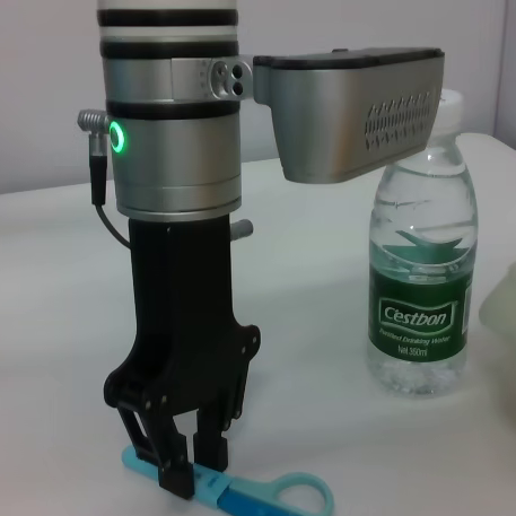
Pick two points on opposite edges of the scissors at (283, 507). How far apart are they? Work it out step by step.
True size: about 6.9 cm
Opposite edges: (197, 500), (332, 512)
Size in the image = sqrt((332 - 197)^2 + (512 - 500)^2) = 136 px
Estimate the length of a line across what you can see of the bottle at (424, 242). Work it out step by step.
True size: about 5.8 cm
Opposite edges: (369, 241), (476, 243)
Size in the image = sqrt((476 - 369)^2 + (243 - 241)^2) = 107 px
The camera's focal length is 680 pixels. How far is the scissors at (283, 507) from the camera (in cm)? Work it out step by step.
Distance = focal length * true size / size in the image = 680 * 6.9 / 136 = 34.5 cm
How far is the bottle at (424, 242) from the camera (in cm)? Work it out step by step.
Distance = focal length * true size / size in the image = 680 * 5.8 / 107 = 36.9 cm
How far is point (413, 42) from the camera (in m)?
0.788
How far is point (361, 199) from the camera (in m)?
0.690
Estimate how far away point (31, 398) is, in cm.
44.4
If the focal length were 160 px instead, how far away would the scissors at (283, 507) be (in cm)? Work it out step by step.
Distance = focal length * true size / size in the image = 160 * 6.9 / 136 = 8.1 cm
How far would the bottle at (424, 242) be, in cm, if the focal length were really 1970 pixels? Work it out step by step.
Distance = focal length * true size / size in the image = 1970 * 5.8 / 107 = 106.8 cm
